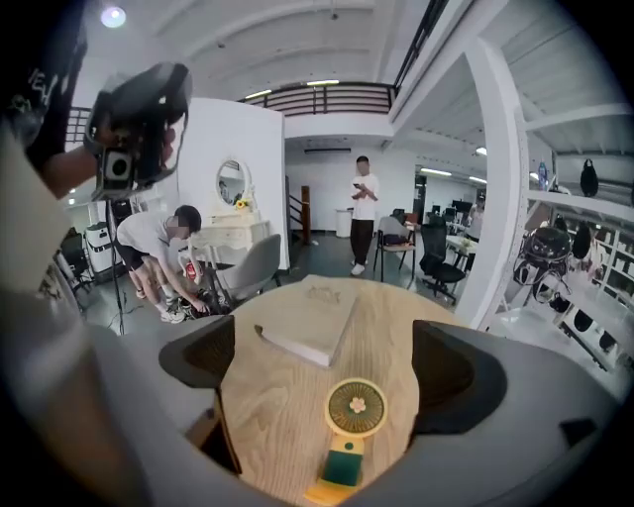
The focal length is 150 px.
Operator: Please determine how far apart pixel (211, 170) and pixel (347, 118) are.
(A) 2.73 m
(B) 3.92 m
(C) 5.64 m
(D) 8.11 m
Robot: A
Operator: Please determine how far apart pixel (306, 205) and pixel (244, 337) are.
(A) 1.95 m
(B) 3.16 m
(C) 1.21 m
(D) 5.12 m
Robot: B
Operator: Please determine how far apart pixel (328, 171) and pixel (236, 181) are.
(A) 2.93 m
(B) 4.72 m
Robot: A
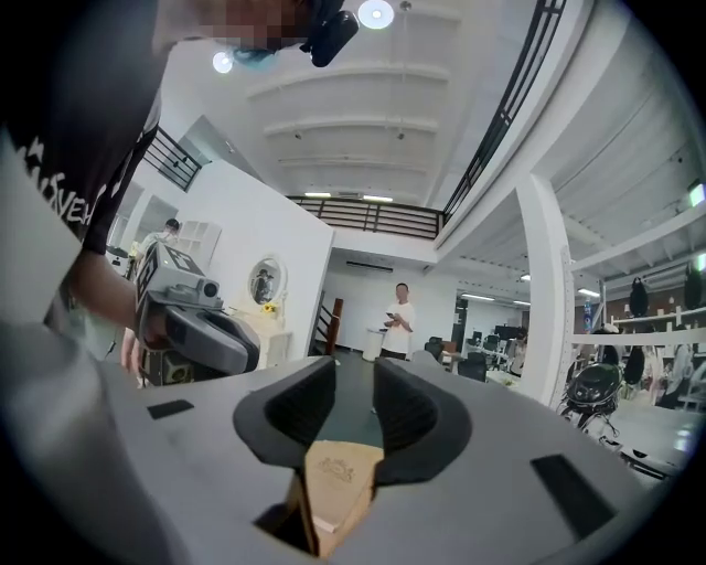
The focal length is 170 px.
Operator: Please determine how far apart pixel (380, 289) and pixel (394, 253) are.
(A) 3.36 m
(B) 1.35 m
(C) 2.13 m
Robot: B
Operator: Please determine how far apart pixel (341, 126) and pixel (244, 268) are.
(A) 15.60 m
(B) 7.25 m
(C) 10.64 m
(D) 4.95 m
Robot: D
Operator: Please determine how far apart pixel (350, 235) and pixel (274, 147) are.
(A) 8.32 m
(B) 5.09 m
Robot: B
